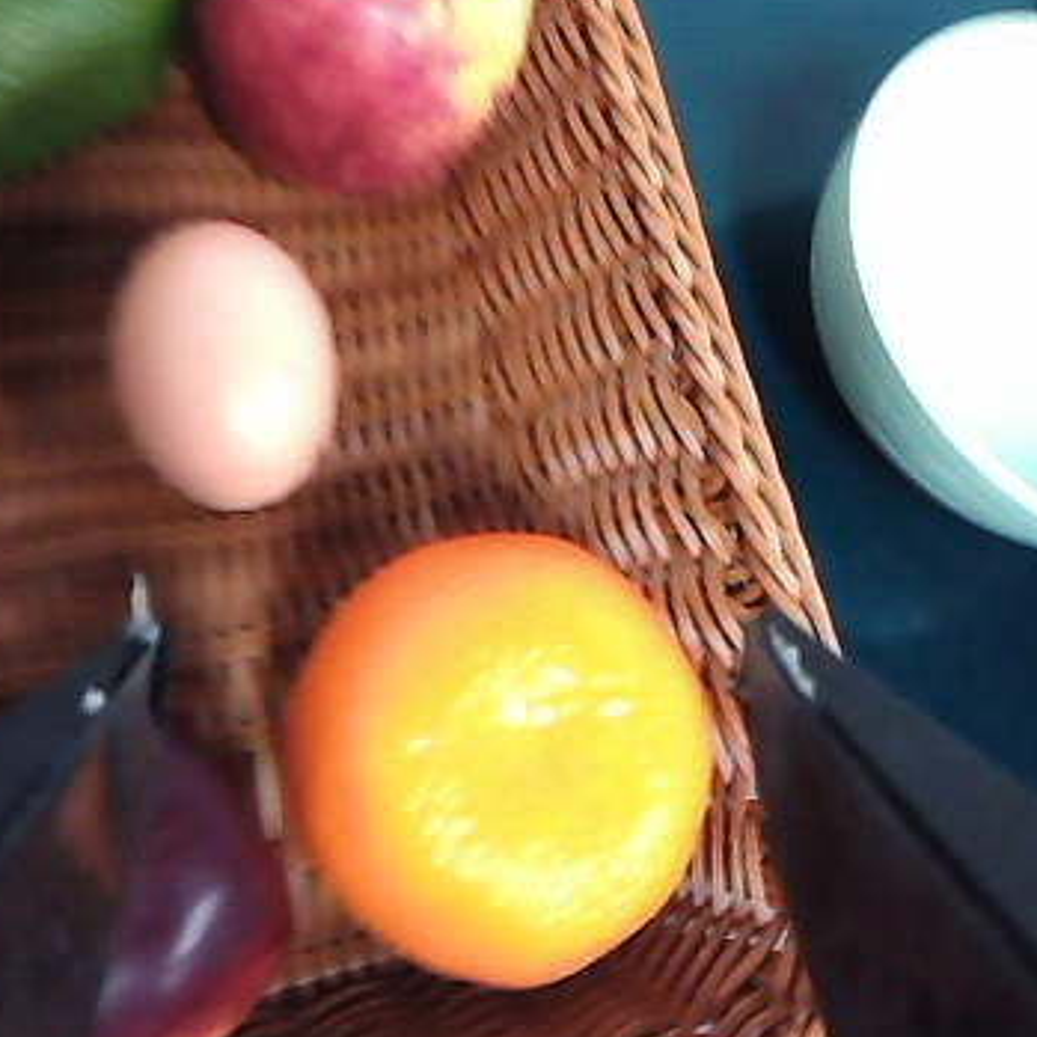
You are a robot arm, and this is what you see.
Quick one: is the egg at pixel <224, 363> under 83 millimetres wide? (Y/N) Y
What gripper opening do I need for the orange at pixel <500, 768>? ~75 millimetres
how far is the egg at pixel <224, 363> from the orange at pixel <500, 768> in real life ~93 millimetres
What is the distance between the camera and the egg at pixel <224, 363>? ~264 millimetres
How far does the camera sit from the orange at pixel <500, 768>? ~229 millimetres
